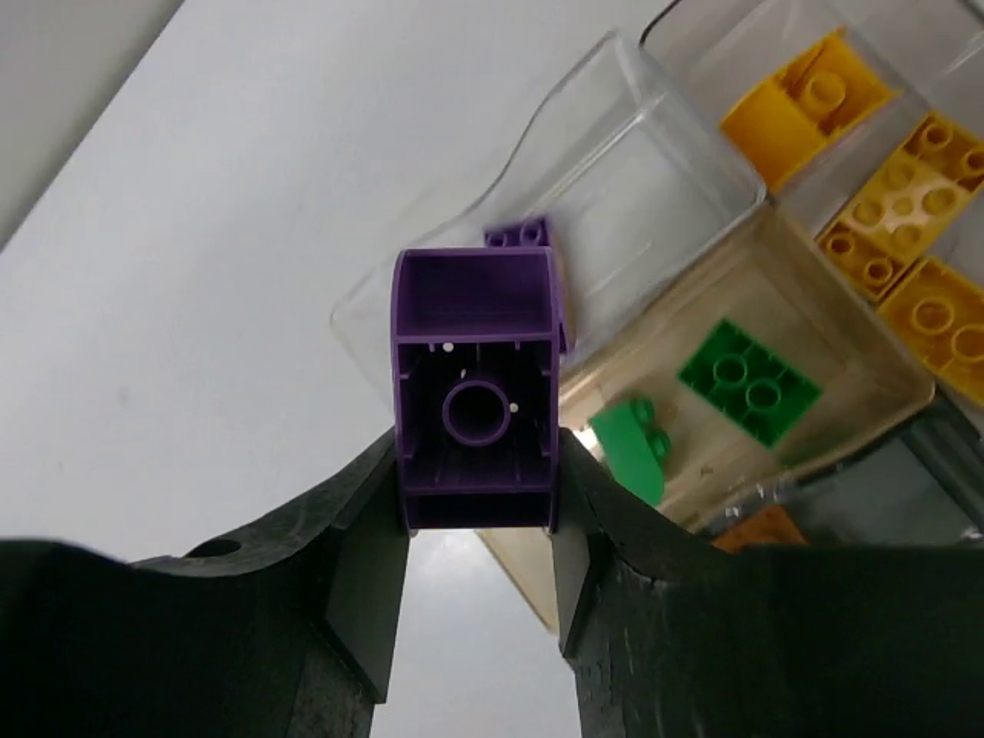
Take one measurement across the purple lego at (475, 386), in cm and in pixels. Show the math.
True size ~ 5.8 cm
Edge pixels: (473, 249), (479, 526)
Apparent size = sqrt((479 - 473)**2 + (526 - 249)**2) = 277 px
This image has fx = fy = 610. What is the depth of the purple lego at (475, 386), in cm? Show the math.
Distance = focal length * true size / apparent size = 610 * 5.8 / 277 = 12.8 cm
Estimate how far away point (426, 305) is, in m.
0.13
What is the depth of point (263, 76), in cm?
33.5
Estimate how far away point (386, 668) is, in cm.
11.1
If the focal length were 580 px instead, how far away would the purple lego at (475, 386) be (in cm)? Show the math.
Distance = focal length * true size / apparent size = 580 * 5.8 / 277 = 12.1 cm
